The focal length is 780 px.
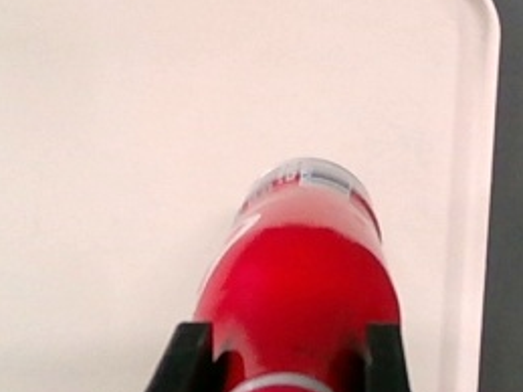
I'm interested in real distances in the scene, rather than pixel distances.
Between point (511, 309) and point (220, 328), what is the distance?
27.7 cm

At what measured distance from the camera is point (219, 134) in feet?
1.267

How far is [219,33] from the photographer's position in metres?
0.377

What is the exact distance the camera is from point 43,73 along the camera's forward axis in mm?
386

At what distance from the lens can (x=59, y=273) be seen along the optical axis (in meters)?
0.405

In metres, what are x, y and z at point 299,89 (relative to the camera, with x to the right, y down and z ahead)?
(0.019, -0.052, 0.379)

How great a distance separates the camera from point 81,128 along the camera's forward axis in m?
0.390

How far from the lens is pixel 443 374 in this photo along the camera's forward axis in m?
0.399

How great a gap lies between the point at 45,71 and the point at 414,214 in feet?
0.641

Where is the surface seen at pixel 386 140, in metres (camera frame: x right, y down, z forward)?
(0.062, -0.028, 0.381)

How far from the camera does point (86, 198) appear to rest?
0.397 meters

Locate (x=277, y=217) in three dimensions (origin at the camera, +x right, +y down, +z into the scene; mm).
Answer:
(4, 5, 189)

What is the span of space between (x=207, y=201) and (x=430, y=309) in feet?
0.409

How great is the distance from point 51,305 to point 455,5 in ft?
0.821

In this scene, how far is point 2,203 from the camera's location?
1.312 feet

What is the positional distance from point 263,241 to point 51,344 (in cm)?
26.6

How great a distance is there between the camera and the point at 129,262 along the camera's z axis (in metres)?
0.401
